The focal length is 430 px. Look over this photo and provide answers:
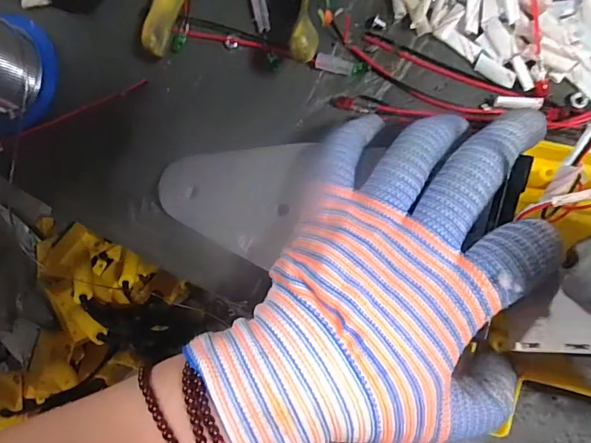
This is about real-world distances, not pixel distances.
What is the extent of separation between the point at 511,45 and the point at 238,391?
197 millimetres

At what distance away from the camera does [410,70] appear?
0.227 m

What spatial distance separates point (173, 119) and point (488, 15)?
0.163 metres

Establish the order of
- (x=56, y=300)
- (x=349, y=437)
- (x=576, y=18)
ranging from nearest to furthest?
(x=349, y=437) < (x=576, y=18) < (x=56, y=300)

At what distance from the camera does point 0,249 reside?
3.514ft

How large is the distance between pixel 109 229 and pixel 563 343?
22.7cm

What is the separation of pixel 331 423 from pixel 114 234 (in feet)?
0.540

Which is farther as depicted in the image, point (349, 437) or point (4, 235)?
point (4, 235)

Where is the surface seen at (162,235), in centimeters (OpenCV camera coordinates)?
(-7.5, 0.9, 23.9)

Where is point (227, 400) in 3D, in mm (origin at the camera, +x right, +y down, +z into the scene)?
(-25, 66, 151)

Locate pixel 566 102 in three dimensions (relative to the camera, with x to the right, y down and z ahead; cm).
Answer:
(12.4, -5.2, 21.6)

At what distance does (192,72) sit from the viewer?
24.7cm

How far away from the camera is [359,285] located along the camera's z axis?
0.161 meters

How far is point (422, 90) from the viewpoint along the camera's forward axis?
0.740 feet

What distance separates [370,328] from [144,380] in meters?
0.090

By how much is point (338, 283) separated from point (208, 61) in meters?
0.151

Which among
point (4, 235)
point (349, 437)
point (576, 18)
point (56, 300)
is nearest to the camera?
point (349, 437)

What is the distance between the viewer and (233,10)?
0.243 meters

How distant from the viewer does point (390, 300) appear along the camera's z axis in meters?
0.160

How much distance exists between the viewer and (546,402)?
0.204 m

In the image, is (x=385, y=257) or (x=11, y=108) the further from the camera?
(x=11, y=108)

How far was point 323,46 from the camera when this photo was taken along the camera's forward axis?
9.20 inches

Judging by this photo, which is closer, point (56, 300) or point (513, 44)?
point (513, 44)
